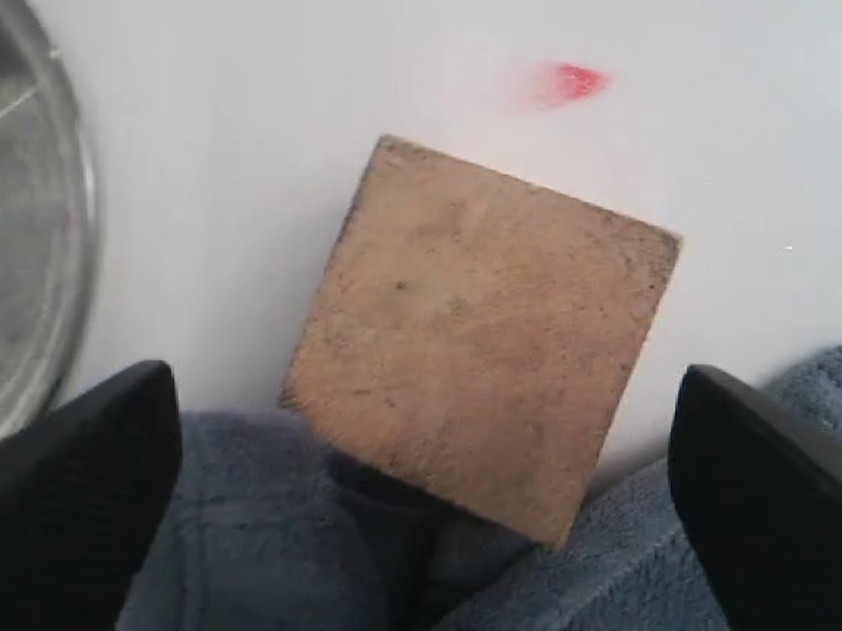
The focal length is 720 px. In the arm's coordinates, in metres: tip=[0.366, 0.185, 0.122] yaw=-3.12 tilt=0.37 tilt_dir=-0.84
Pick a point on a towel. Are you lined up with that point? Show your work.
Towel: pixel (281, 535)
Going straight down, the gripper lands at: (470, 382)
Gap right in the picture ≈ -0.042 m
Gap up in the picture ≈ -0.037 m
Picture right, in the arm's axes = (cos(yaw), sin(yaw)) = (cos(-3.12), sin(-3.12)) = (-1.000, -0.022)
Picture up, in the arm's axes = (-sin(yaw), cos(yaw)) = (0.022, -1.000)
Move = gap right × picture right + gap up × picture up = -0.042 × (-1.000, -0.022) + (-0.037) × (0.022, -1.000) = (0.041, 0.038) m
New position = tip + move = (0.366, 0.185) + (0.041, 0.038) = (0.407, 0.223) m
Distance to move = √(0.041² + 0.038²) = 0.056 m
Lined up (within 0.02 m)? 0.056 ≥ 0.02, so no
